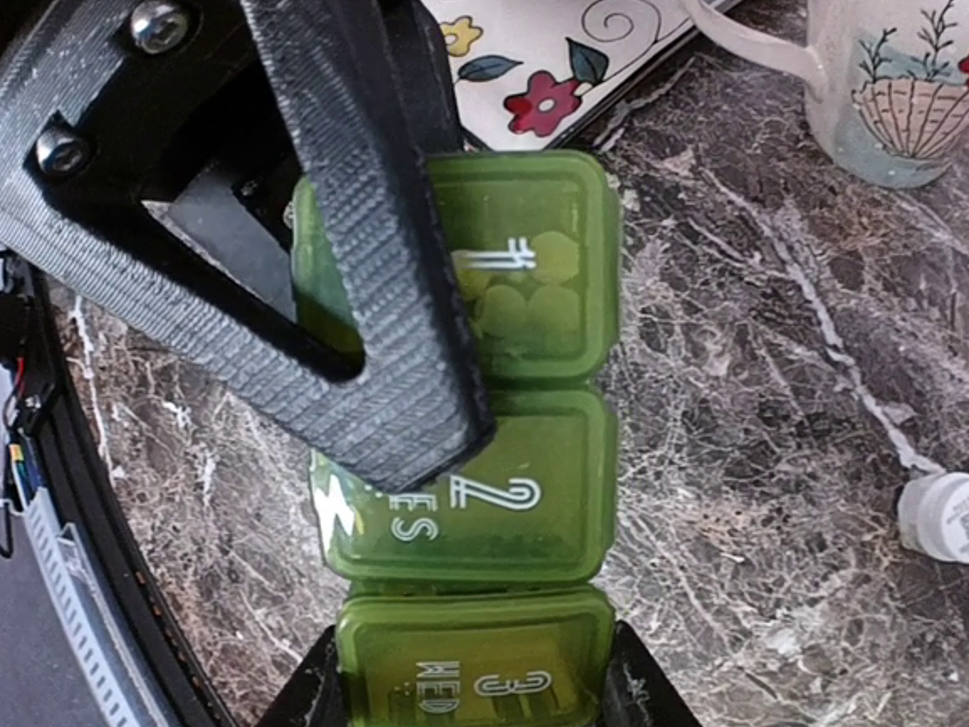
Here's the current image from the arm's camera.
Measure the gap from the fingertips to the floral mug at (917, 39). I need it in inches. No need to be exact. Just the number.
7

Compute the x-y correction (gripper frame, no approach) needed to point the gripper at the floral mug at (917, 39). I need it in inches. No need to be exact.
5 to the right; 5 up

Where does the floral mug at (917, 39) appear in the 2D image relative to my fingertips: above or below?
Above.

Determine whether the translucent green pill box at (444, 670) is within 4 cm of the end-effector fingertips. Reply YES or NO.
YES.

